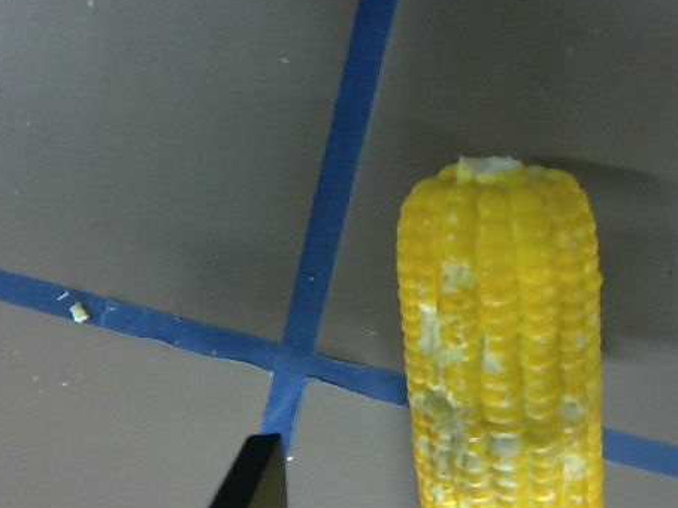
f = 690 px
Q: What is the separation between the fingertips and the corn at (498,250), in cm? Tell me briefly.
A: My estimate: 4.7 cm.
